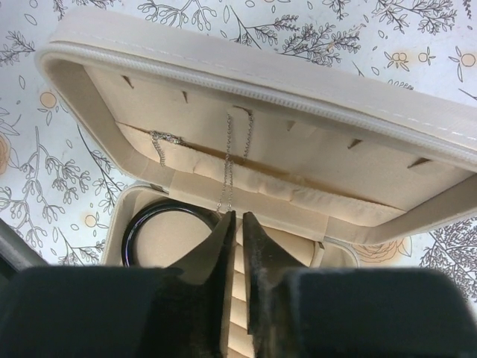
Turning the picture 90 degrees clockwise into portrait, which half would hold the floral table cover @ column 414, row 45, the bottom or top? bottom
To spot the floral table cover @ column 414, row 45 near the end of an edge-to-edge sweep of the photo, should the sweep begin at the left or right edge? left
